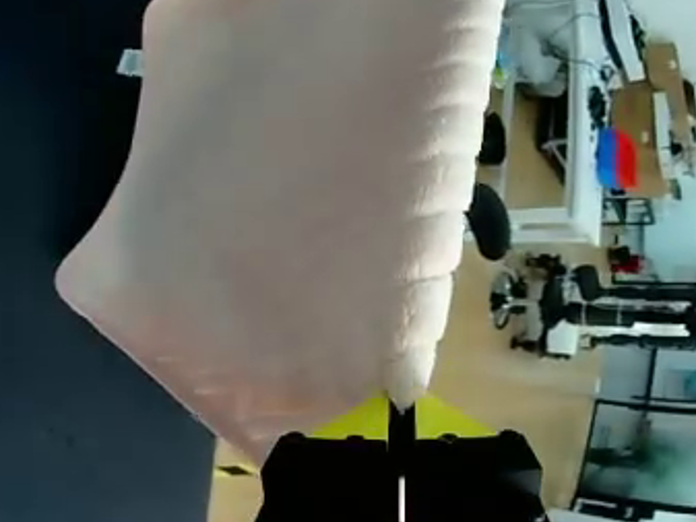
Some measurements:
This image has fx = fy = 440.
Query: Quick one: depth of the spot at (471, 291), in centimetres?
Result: Its depth is about 207.5 centimetres.
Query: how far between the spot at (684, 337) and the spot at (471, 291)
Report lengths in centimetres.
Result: Best guess: 125.3 centimetres.
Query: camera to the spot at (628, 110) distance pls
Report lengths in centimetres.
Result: 195.0 centimetres.
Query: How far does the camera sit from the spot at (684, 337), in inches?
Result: It's 71.3 inches away.
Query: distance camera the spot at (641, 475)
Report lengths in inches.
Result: Its depth is about 113.2 inches.
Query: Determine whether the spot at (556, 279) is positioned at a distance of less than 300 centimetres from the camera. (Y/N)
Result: Y
